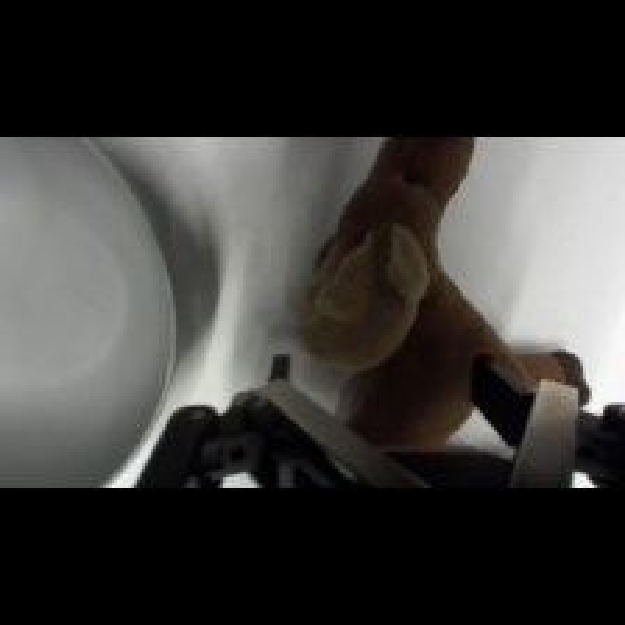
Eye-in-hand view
The image puts point (x=537, y=330) at a depth of 200mm.
In camera coordinates, point (x=205, y=230) has a depth of 172mm.
Point (x=191, y=316) and point (x=90, y=166) are 79mm apart.
Point (x=90, y=166) appears at a camera distance of 145mm.
The 3D distance between point (x=205, y=230) and point (x=458, y=235) comes to 136mm.
The real-world distance between point (x=333, y=375) and point (x=537, y=330) is approximately 124mm.
The depth of point (x=523, y=269) is 193mm.
